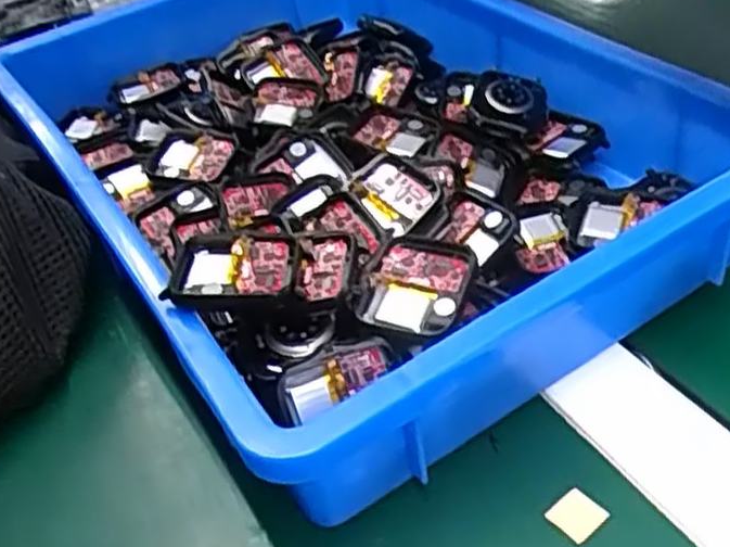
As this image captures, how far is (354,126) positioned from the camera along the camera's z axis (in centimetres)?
41.9

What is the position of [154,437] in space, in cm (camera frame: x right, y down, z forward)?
(-8.3, 6.5, 33.8)

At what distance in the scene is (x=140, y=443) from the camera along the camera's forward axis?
0.34m

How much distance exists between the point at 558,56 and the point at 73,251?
0.25 m

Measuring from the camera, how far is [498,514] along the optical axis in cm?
28.3

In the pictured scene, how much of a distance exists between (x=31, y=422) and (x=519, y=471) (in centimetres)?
19.7

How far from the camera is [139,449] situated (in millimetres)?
335

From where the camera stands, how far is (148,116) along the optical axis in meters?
0.46

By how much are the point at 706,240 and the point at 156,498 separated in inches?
8.87

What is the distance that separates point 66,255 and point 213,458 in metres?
0.12

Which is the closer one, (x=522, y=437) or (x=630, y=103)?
(x=522, y=437)

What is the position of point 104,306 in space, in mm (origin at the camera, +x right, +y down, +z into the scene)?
(-117, 15, 383)

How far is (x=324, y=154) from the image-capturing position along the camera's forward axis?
1.344ft

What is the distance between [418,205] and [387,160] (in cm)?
2.5

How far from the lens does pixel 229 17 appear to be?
20.72 inches

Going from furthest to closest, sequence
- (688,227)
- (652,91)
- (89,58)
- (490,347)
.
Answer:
(89,58)
(652,91)
(688,227)
(490,347)

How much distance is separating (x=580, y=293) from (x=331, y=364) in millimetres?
87

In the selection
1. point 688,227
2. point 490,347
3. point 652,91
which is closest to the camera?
point 490,347

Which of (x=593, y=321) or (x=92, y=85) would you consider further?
(x=92, y=85)

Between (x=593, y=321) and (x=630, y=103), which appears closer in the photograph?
(x=593, y=321)

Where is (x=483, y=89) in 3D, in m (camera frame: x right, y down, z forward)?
(0.061, -0.094, 0.422)

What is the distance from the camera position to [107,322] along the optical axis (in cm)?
38.1

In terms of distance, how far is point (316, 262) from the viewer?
30.6cm
